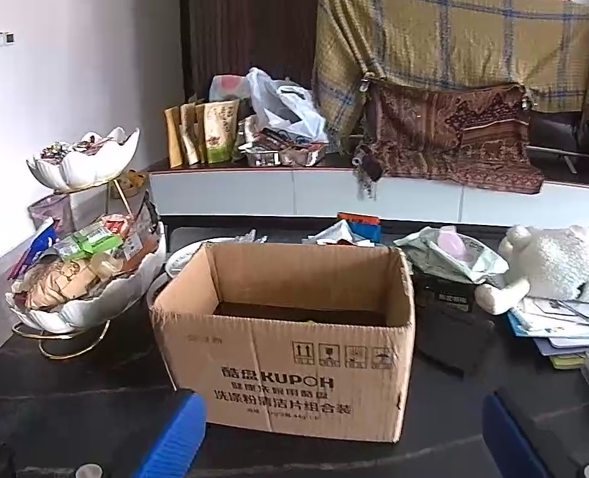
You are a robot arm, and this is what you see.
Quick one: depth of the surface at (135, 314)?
About 0.61 m
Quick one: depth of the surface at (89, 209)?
About 2.53 m
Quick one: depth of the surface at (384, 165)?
About 1.44 m
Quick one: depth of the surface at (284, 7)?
About 1.60 m
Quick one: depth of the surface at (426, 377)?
About 0.44 m
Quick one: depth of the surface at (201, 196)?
About 1.65 m
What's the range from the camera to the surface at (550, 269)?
About 0.47 m
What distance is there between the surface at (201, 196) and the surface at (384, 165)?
About 0.76 m
